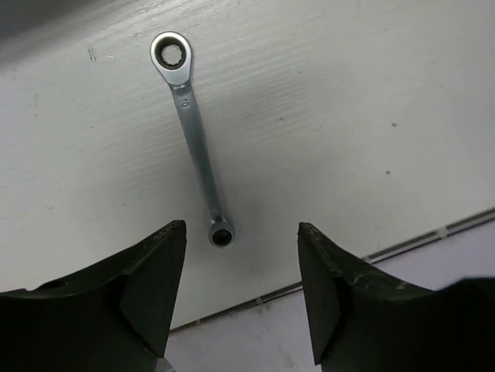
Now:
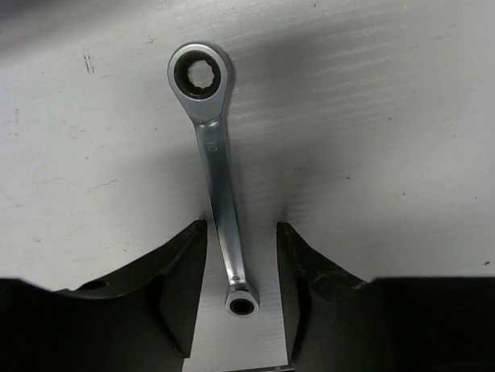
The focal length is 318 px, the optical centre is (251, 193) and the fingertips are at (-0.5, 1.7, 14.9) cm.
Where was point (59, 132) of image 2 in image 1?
[69, 109]
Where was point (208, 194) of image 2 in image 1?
[186, 144]
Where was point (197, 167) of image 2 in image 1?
[176, 124]
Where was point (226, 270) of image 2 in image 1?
[206, 207]
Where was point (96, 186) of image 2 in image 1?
[99, 150]
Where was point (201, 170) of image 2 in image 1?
[179, 125]
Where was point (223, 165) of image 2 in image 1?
[195, 117]
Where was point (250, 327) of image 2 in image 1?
[230, 258]
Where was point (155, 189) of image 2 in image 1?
[144, 146]
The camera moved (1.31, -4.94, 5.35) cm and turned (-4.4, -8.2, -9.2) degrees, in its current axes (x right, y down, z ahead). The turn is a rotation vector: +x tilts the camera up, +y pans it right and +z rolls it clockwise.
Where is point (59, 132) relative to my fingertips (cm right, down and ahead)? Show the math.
Match in image 1: (69, 109)
Lens distortion: small
Corrected for the turn = (69, 109) rotated by (4.4, 8.2, 9.2) degrees = (138, 65)
Parallax in x = 138 - 59 = 79 px
Pixels from centre = 138 - 251 = -113 px
Depth = (focal length · move right - pixels from centre · move ahead) / parallax = (318 · 1.31 - (-113) · 5.35) / 79 = (416.58 - (-604.55)) / 79 = 1021.13 / 79 = 12.9 cm
Right of the camera = (x - centre x) · depth / focal length = (59 - 251) · 12.9 / 318 = -7.8 cm
Down from the camera = (y - centre y) · depth / focal length = (132 - 193) · 12.9 / 318 = -2.5 cm
From the fingertips = (right, down, depth) - fingertips = (-7.8, -2.5, 12.9) - (-0.5, 1.7, 14.9) = (-7.3, -4.2, -2.0) cm
Between the fingers? no
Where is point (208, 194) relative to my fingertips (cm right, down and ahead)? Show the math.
Match in image 1: (186, 144)
Lens distortion: small
Corrected for the turn = (186, 144) rotated by (4.4, 8.2, 9.2) degrees = (242, 114)
Parallax in y = 114 - 194 = -80 px
Pixels from centre = 114 - 193 = -79 px
Depth = (focal length · move down - pixels from centre · move ahead) / parallax = (318 · (-4.94) - (-79) · 5.35) / (-80) = (-1570.92 - (-422.65)) / (-80) = -1148.27 / (-80) = 14.4 cm
Right of the camera = (x - centre x) · depth / focal length = (208 - 251) · 14.4 / 318 = -1.9 cm
Down from the camera = (y - centre y) · depth / focal length = (194 - 193) · 14.4 / 318 = 0.0 cm
From the fingertips = (right, down, depth) - fingertips = (-1.9, 0.0, 14.4) - (-0.5, 1.7, 14.9) = (-1.4, -1.7, -0.5) cm
Between the fingers? maybe
